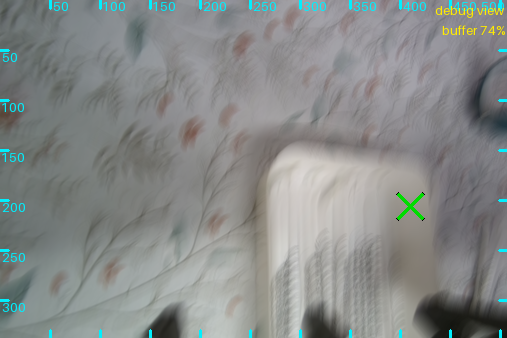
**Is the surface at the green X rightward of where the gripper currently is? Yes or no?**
Yes.

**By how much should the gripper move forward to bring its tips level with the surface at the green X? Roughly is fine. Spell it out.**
Six inches.

